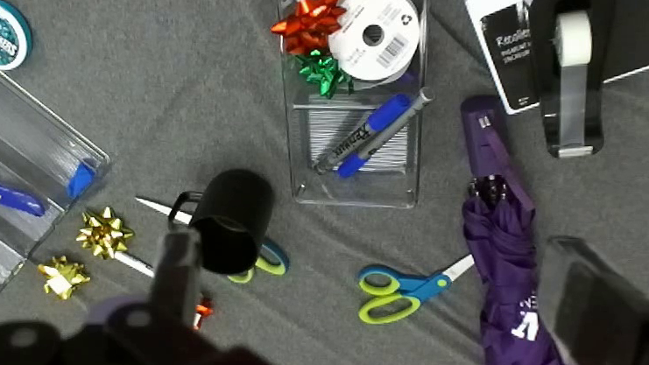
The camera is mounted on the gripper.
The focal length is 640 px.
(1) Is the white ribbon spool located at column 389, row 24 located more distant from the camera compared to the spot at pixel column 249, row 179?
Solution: No.
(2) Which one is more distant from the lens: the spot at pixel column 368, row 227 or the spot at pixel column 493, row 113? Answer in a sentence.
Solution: The spot at pixel column 368, row 227 is farther.
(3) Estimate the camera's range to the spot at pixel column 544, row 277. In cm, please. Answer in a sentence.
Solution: It's roughly 16.9 cm from the lens.
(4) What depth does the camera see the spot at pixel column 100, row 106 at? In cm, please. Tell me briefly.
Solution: Around 72.0 cm.
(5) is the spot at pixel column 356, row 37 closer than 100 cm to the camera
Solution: Yes.
